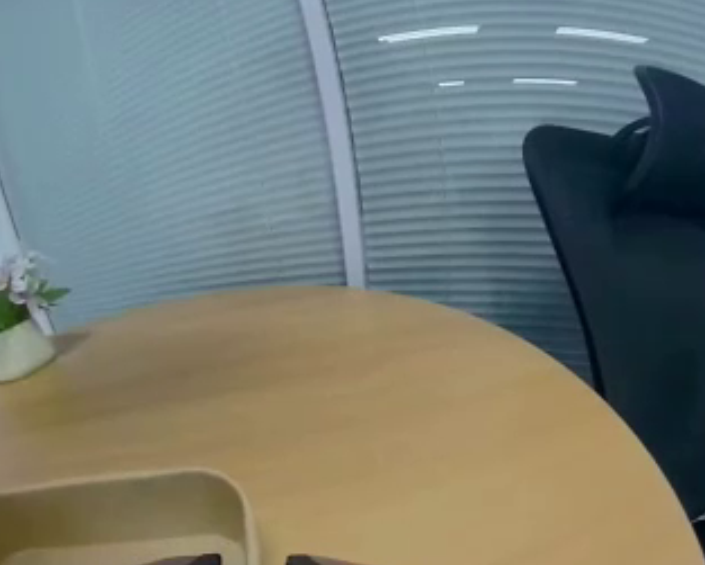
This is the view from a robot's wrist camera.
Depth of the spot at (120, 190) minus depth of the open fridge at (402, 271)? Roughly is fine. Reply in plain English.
I can't tell, because I don't see any open fridge.
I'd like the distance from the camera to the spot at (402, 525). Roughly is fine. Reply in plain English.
The picture puts the spot at (402, 525) at a depth of 13 cm.
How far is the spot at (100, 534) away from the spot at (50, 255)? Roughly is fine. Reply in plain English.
The distance separating the spot at (100, 534) and the spot at (50, 255) is roughly 107 cm.
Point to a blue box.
I can't answer that: there isn't a blue box in the photo.
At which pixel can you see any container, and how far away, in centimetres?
(66, 518), 9 cm
